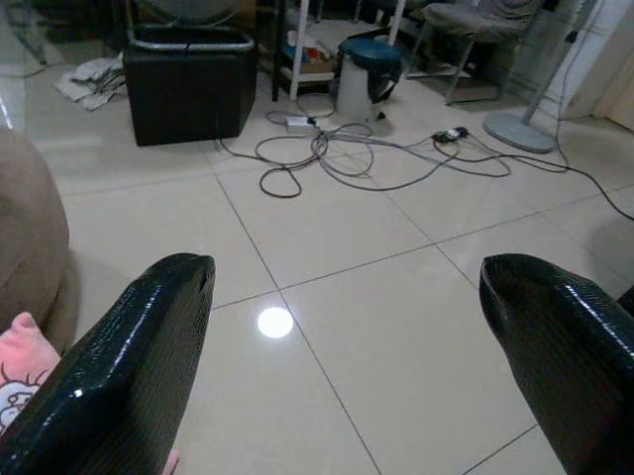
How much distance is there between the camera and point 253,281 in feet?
3.449

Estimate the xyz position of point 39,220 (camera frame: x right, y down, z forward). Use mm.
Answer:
(-445, -23, 660)

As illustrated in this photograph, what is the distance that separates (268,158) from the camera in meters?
1.474

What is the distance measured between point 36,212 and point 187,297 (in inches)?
28.24

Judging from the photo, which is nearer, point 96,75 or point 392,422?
point 392,422

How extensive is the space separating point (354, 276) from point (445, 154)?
838mm

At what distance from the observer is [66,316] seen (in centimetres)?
84.5

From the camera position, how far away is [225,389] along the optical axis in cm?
84.3

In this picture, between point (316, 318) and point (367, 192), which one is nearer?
point (316, 318)

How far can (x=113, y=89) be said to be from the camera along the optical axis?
1.627 metres

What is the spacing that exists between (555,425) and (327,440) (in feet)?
2.670

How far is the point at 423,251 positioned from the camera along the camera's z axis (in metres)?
1.224

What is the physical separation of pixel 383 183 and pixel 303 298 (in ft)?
2.016

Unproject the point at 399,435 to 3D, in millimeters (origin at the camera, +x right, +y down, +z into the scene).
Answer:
(175, 411, 826)

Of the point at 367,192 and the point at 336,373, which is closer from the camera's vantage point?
the point at 336,373

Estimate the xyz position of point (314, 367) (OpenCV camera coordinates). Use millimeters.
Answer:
(1, 298, 906)

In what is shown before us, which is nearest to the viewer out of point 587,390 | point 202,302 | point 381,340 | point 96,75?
point 587,390

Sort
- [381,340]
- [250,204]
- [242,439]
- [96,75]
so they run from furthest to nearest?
1. [96,75]
2. [250,204]
3. [381,340]
4. [242,439]

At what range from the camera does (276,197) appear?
1320 millimetres

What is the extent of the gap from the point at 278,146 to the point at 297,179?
216mm

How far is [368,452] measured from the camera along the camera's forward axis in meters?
0.794

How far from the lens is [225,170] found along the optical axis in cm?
138.7

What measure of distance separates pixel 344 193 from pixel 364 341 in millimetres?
573
